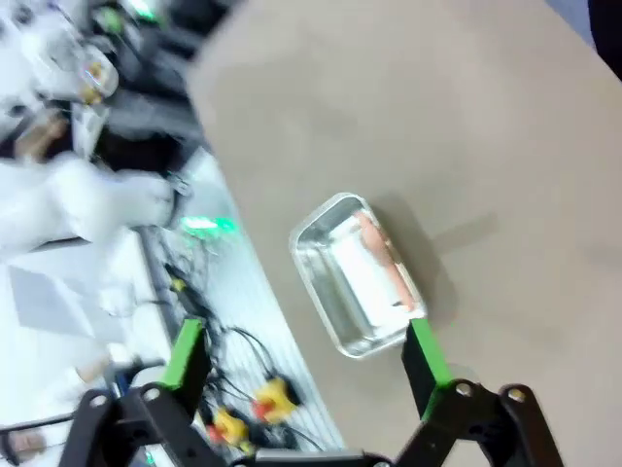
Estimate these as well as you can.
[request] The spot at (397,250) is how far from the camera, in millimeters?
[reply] Roughly 450 mm
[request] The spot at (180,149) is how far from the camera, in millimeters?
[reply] Roughly 2149 mm
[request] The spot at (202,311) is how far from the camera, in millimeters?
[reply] Roughly 908 mm
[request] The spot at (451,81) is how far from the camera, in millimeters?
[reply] Roughly 400 mm
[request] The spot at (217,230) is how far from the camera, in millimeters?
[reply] Roughly 872 mm
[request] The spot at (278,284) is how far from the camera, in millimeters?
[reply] Roughly 575 mm
